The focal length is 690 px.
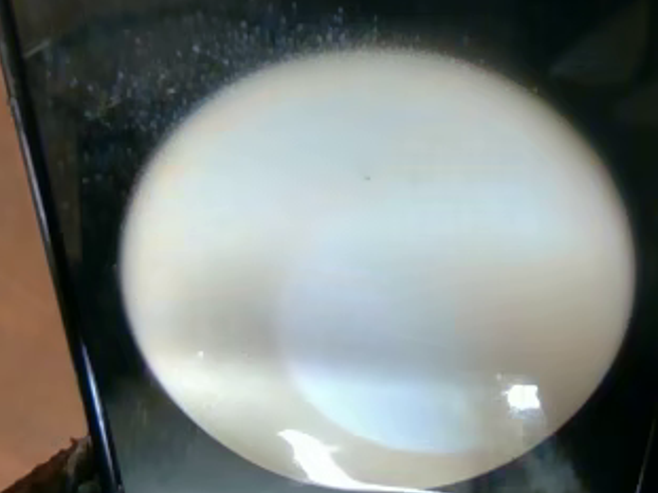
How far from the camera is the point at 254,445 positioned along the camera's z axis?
0.09 meters

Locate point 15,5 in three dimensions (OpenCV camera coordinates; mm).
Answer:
(-30, -23, 69)

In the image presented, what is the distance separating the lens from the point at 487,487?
89 millimetres

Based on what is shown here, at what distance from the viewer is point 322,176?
7.3 cm

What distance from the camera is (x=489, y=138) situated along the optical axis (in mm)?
70

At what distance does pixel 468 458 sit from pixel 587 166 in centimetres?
4.0

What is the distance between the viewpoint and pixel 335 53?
0.224 ft

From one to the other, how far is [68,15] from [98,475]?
5.5 cm

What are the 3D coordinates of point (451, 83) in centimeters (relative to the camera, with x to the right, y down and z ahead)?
(1.3, -1.6, 6.9)

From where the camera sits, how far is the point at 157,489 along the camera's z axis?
0.09 m

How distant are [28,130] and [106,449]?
4.2 centimetres

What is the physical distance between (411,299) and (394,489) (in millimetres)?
29

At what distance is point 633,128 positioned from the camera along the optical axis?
0.07 metres

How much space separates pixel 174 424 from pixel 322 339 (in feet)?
0.08

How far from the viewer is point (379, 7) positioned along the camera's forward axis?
0.07m

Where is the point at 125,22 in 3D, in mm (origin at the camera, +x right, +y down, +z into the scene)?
(-20, -22, 69)

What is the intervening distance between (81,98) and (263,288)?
0.03m

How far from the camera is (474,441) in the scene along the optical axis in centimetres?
8.5
